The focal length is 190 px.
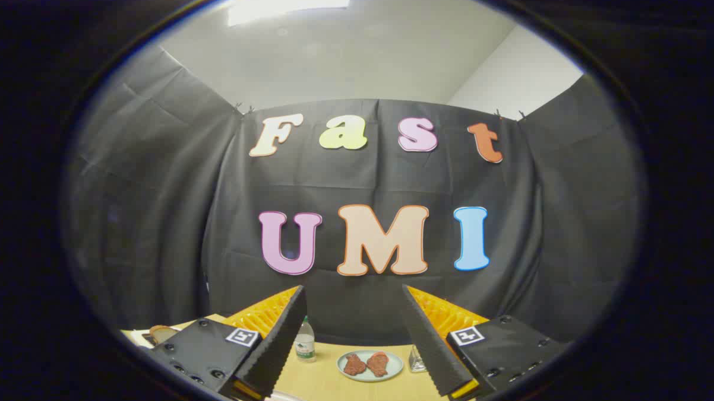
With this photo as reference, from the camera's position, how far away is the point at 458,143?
2.597 ft

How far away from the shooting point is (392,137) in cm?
83.0

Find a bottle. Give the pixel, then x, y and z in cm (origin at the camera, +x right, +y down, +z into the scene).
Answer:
(304, 343), at (-15.6, 46.6, 39.6)

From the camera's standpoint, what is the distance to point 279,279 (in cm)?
70.3

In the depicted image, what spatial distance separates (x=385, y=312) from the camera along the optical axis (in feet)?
2.085

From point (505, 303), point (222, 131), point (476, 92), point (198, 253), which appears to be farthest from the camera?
point (476, 92)

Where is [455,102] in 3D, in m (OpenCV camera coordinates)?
(1.089, -1.288, 1.708)

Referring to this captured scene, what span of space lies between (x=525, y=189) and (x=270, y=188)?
1.184 meters

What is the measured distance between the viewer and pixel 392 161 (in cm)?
79.7

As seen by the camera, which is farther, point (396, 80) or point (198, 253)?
point (396, 80)

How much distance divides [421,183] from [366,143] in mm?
308

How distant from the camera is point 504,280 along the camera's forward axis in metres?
0.585

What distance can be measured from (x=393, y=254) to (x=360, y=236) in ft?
0.494

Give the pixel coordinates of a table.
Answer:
(355, 395)

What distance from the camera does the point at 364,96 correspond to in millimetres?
1984

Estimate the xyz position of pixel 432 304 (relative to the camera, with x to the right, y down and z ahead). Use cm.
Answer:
(4.7, 7.4, 9.8)

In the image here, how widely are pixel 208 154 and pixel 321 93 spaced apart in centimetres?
158.7

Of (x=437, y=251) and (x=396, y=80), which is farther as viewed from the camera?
(x=396, y=80)

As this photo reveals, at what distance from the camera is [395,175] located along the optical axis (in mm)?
778
